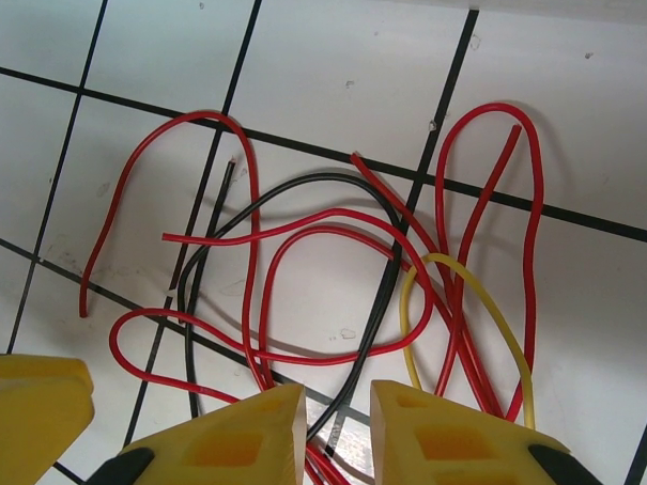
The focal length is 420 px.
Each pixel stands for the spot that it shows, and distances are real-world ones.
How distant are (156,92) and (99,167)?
0.172ft

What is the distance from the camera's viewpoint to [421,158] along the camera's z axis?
0.555ft

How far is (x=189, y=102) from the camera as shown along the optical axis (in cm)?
21.2

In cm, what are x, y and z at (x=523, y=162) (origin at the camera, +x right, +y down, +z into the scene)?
(7.4, -2.9, 15.6)

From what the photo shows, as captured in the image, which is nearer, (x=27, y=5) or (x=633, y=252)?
(x=633, y=252)

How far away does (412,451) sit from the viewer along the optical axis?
2.44 inches

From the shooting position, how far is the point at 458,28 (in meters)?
0.167

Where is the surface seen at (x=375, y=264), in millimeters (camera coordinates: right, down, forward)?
(21, 9, 173)

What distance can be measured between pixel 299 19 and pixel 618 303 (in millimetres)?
173

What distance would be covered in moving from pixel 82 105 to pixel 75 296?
0.108 m

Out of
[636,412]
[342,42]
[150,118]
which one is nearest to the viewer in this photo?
[636,412]

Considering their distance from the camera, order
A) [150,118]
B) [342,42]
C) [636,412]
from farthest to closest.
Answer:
[150,118] → [342,42] → [636,412]

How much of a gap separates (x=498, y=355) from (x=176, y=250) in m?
0.153

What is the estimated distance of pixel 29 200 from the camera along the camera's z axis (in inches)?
9.84

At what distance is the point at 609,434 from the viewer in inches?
5.53

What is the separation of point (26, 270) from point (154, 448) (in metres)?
0.236

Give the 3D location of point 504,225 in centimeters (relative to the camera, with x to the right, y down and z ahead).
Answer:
(6.7, -0.6, 15.7)

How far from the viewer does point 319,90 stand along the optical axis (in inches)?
7.36

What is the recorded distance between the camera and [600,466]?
14.1 cm

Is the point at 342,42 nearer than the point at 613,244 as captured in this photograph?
No

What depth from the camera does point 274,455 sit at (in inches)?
2.43

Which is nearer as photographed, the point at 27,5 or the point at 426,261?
the point at 426,261

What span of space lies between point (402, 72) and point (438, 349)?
11.3cm
